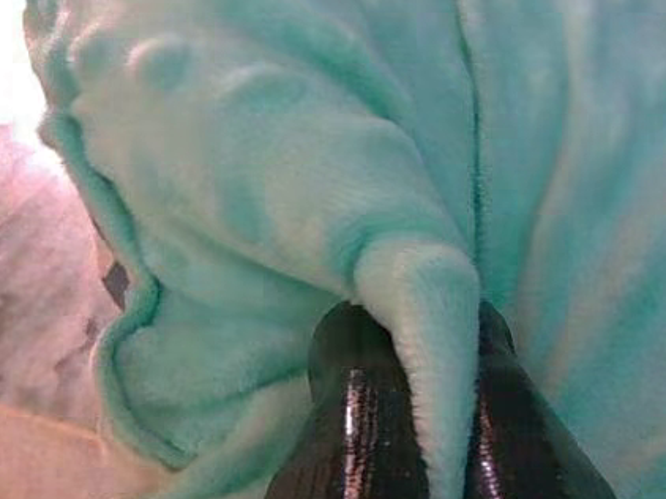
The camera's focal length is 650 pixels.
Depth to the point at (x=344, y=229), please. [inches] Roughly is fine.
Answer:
Around 3 inches
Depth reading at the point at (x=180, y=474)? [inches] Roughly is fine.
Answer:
Around 4 inches
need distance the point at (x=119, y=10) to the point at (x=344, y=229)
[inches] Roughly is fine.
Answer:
Around 3 inches
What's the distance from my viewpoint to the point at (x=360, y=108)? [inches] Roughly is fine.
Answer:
Around 4 inches
